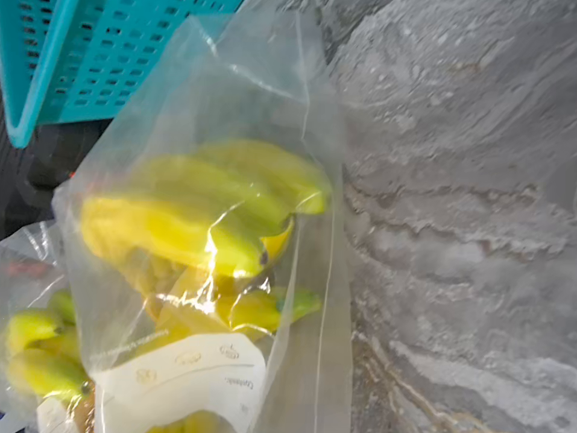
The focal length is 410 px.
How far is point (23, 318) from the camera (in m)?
0.373
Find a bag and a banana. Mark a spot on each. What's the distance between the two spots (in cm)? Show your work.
Bag: at (198, 207), depth ≈ 17.5 cm
Banana: at (32, 325), depth ≈ 36.9 cm
Gap in the image plane ≈ 21.8 cm
Depth gap = 36.9 - 17.5 = 19.4 cm
Total distance = √(gap in the image plane² + depth gap²) = √(21.8² + 19.4²) = 29.2 cm
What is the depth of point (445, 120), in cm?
17.6
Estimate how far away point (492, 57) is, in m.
0.163
